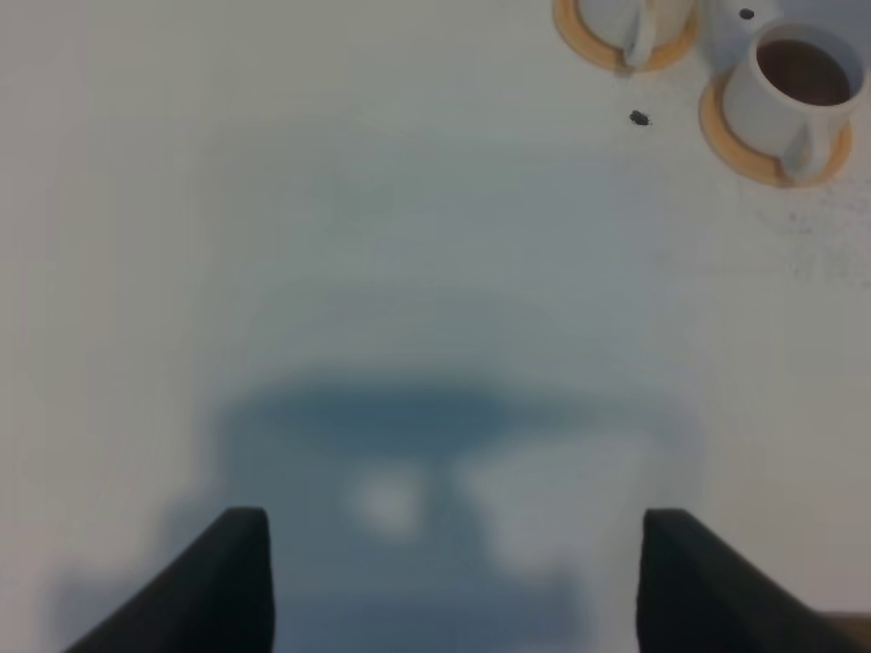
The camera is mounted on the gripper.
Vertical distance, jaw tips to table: 20.4 centimetres
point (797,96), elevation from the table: 3.2 centimetres
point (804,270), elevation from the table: 0.0 centimetres
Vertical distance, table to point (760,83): 4.2 centimetres
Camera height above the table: 32.8 centimetres
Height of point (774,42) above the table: 3.8 centimetres
